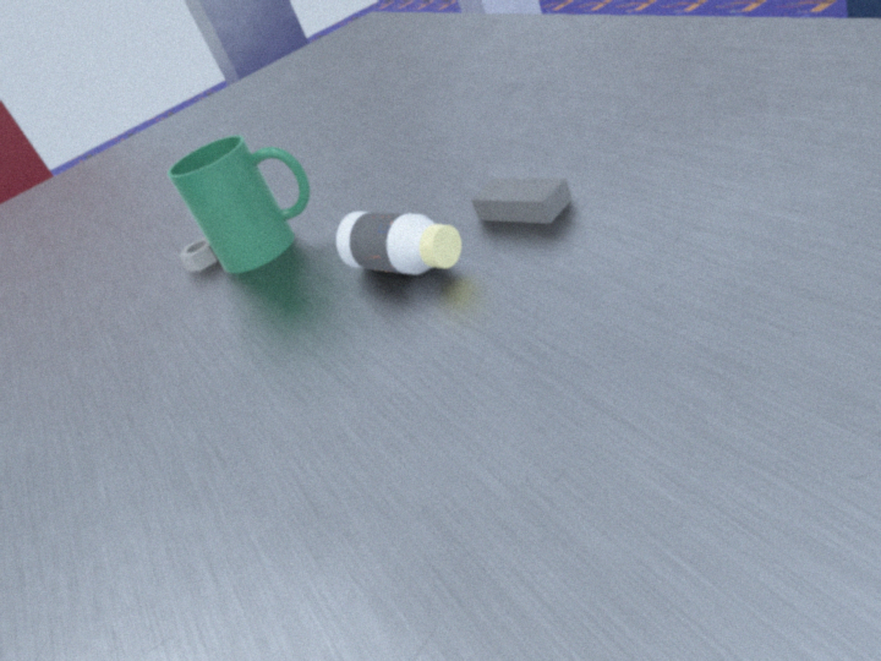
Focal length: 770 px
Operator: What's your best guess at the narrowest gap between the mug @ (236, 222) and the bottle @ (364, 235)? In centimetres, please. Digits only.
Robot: 10.2
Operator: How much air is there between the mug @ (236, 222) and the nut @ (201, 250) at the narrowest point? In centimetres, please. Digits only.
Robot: 1.1
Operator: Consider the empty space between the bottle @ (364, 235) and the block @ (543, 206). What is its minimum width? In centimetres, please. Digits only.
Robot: 4.4
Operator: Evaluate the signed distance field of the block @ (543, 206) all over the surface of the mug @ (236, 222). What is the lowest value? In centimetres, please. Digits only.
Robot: 16.9
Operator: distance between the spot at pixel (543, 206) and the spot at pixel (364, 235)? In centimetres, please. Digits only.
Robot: 13.3
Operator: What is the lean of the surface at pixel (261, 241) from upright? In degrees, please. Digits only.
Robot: 0
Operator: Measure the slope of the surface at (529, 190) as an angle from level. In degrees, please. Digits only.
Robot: 0
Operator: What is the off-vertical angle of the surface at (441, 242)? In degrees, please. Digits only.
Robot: 0
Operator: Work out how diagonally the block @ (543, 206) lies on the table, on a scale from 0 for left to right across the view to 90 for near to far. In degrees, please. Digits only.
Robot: 39
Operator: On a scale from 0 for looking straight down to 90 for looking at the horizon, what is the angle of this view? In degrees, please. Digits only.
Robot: 58
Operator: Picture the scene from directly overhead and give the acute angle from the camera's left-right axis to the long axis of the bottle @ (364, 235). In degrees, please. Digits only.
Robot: 39
